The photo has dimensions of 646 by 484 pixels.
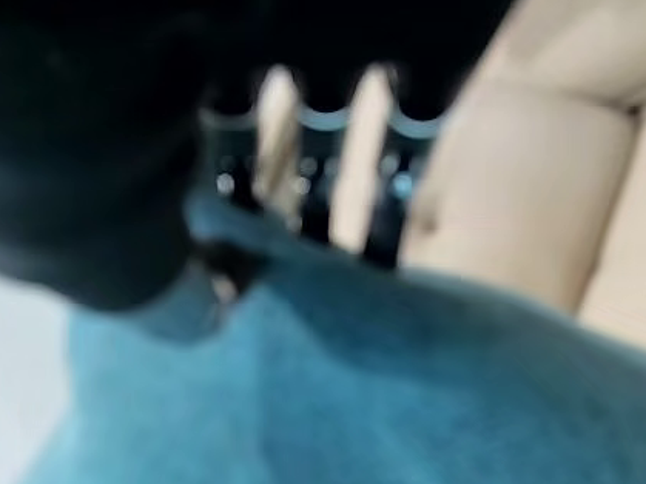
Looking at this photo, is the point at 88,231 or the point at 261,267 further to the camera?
the point at 261,267

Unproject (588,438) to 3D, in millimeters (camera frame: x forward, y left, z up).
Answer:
(96, -52, -39)

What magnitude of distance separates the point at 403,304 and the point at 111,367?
7.4 cm

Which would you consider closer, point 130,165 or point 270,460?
point 130,165

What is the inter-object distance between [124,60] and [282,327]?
71 mm

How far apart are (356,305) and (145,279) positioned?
53 millimetres

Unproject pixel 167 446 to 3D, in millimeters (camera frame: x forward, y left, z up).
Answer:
(105, 36, -47)

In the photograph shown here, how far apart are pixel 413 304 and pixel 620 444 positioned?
0.048 metres

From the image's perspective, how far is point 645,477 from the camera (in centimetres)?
9.2

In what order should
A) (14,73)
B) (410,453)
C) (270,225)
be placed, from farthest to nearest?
1. (270,225)
2. (410,453)
3. (14,73)

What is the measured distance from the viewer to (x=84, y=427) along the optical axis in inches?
4.40

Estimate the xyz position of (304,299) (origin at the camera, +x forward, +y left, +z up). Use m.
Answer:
(0.115, 0.004, -0.014)

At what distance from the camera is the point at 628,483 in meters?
0.091

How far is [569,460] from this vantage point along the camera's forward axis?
0.303ft

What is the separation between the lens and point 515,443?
0.308 ft

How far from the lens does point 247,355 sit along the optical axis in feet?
0.363

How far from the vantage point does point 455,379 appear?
101mm

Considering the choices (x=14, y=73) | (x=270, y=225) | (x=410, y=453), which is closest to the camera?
(x=14, y=73)

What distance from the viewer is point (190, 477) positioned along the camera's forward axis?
0.100 metres

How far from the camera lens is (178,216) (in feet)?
0.235

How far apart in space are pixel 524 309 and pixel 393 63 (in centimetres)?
7.1

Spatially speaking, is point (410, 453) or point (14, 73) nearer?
point (14, 73)

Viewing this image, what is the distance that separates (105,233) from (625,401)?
105mm
